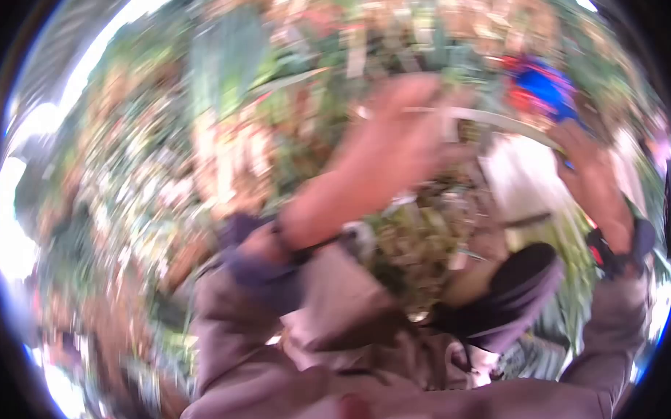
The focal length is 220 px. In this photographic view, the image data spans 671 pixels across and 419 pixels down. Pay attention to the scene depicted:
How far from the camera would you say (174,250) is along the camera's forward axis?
0.93 m

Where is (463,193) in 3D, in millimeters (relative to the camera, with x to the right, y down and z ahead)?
(500, -64, 775)

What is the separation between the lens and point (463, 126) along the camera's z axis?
840 millimetres

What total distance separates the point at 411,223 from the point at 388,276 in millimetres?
162

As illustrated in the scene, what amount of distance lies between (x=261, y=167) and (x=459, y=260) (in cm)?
82.2

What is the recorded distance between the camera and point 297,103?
0.87 metres

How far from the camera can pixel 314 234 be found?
0.21 metres

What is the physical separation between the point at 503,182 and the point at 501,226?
14.2cm

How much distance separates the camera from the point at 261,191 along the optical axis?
2.781 ft

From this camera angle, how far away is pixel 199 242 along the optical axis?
0.93 meters

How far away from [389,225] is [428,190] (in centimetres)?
30.2

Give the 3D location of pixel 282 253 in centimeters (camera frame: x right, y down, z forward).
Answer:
(-5.3, 4.4, 21.7)

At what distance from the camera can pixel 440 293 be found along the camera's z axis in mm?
577

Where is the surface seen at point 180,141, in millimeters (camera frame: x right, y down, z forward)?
(-858, -374, 979)

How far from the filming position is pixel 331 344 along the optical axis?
1.199 feet

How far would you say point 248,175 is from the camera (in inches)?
30.95
